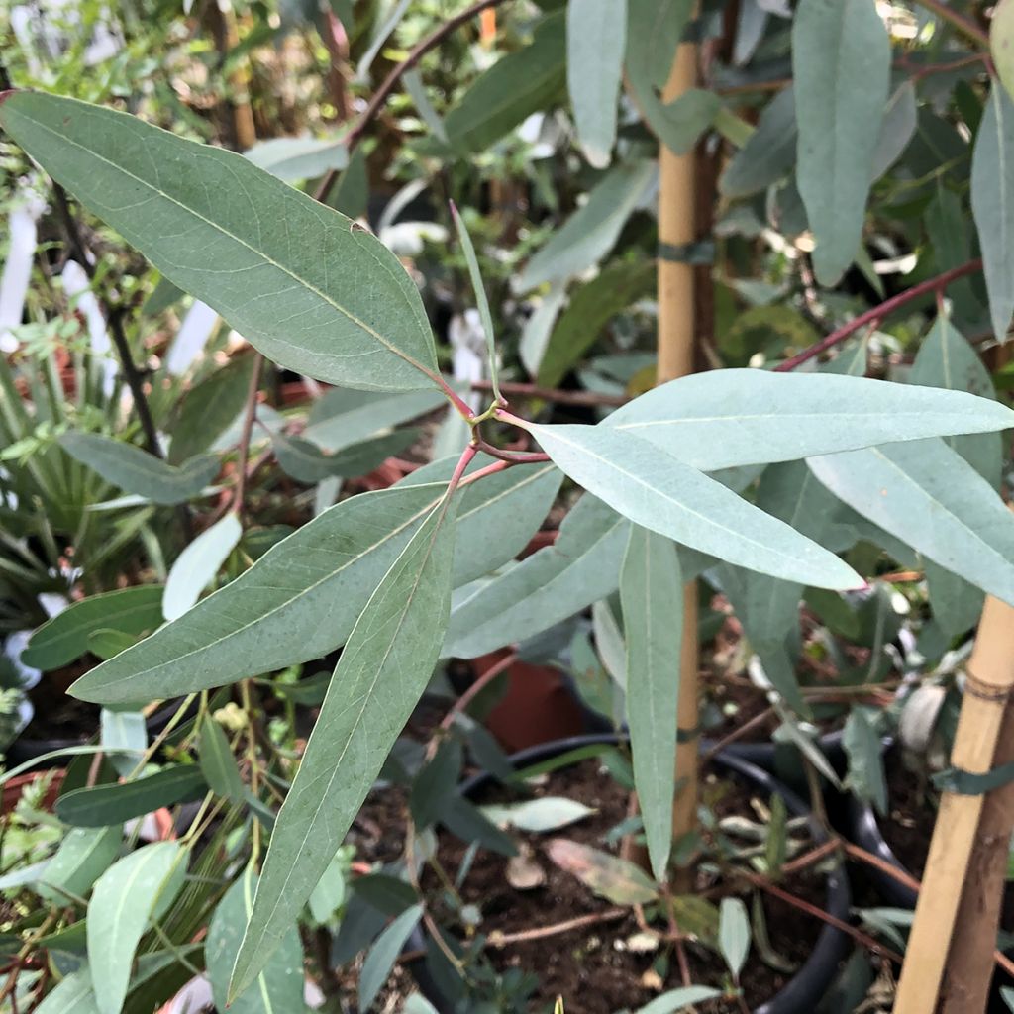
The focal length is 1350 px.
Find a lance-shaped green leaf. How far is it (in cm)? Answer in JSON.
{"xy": [354, 733], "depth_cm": 29.4}
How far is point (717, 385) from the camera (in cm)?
31.4
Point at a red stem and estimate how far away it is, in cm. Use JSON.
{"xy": [880, 312], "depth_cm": 41.4}
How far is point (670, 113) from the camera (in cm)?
43.0
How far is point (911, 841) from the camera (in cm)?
63.6
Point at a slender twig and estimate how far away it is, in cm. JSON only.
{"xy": [112, 325], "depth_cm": 47.7}
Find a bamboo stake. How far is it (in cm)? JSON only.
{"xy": [669, 371], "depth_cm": 47.1}
